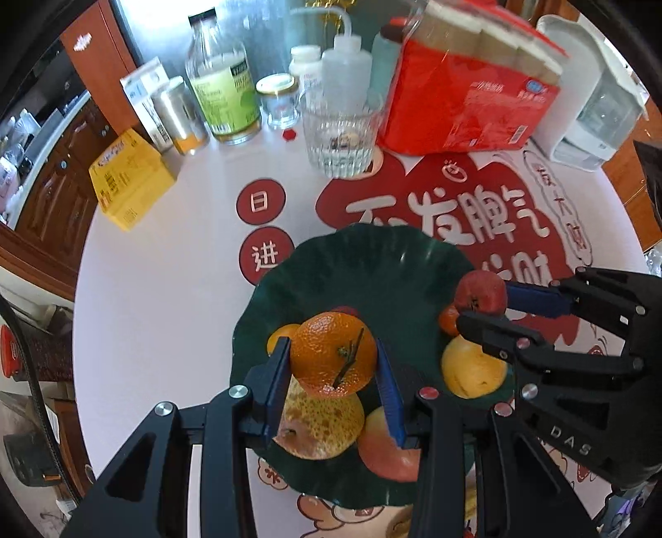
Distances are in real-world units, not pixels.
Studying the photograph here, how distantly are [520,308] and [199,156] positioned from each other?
1.292ft

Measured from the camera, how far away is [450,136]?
246 millimetres

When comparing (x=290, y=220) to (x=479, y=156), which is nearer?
(x=290, y=220)

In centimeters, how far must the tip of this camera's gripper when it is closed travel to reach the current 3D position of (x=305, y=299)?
8.3

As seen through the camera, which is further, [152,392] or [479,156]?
[479,156]

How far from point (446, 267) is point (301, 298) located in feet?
0.425

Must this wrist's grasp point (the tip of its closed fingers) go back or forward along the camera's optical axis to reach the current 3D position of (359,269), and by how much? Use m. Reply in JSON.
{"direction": "forward", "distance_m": 0.086}

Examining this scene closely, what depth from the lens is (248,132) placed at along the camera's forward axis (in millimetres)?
285

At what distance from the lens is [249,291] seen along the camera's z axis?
227mm

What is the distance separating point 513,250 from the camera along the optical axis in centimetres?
23.9

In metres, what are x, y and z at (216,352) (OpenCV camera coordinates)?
(-0.102, 0.065, 0.208)

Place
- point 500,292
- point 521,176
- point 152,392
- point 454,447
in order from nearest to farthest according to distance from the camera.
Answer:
1. point 454,447
2. point 500,292
3. point 152,392
4. point 521,176

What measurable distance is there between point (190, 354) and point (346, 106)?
1.023 feet

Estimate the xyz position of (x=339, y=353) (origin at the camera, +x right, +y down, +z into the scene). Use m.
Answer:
(0.004, 0.028, 0.095)

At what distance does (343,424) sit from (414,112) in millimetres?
288

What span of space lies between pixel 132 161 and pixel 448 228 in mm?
406

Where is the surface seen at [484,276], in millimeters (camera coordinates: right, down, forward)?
(90, -2, 128)

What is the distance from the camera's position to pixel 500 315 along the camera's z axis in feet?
0.394

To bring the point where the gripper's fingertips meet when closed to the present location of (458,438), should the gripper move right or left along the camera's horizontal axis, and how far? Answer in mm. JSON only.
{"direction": "right", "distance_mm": 36}

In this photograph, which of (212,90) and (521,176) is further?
(521,176)

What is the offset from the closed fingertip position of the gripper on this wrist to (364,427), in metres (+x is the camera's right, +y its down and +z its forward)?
(0.024, 0.065, 0.022)

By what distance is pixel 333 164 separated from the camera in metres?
0.255

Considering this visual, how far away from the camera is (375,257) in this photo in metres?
0.217

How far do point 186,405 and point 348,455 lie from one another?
15.3 centimetres

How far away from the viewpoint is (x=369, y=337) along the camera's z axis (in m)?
0.107

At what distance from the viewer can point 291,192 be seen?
0.263 m

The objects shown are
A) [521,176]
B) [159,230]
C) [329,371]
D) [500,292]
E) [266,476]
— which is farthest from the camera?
[521,176]
